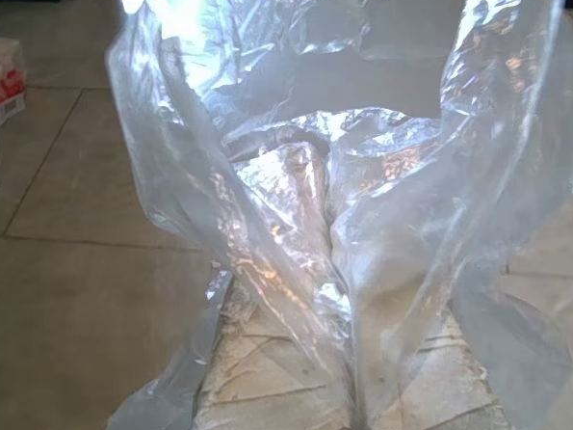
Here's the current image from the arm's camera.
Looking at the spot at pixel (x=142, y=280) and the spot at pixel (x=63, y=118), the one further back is the spot at pixel (x=63, y=118).
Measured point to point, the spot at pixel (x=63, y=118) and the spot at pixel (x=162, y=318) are 0.547 metres apart.
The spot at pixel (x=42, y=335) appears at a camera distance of 0.899 metres.
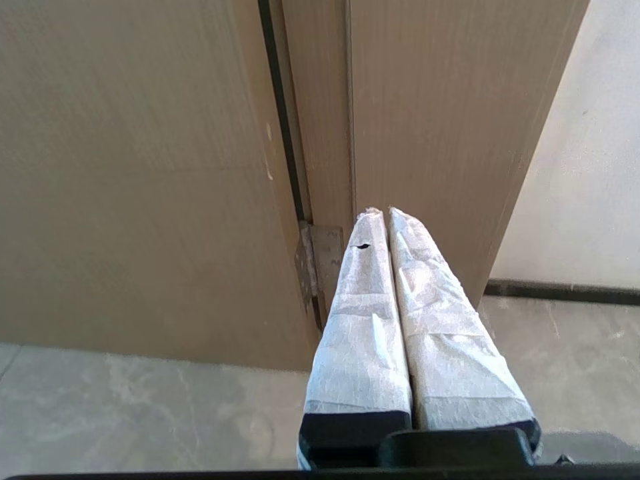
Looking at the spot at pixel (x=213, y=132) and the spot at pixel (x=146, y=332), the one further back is the spot at pixel (x=146, y=332).
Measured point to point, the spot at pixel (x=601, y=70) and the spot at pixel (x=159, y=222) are 0.560 metres apart.
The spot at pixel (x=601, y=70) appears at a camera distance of 0.512 metres.
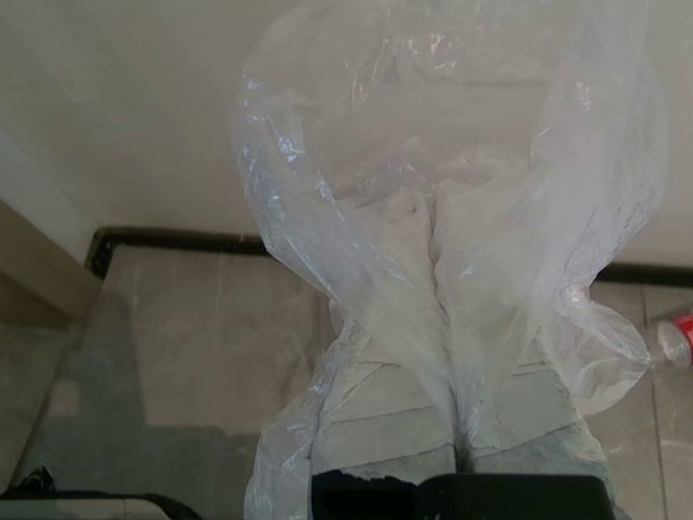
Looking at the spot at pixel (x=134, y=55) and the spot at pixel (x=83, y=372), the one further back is the spot at pixel (x=83, y=372).
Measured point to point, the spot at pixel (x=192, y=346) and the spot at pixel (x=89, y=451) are 0.185 metres apart.
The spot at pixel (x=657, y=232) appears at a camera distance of 0.666 metres.
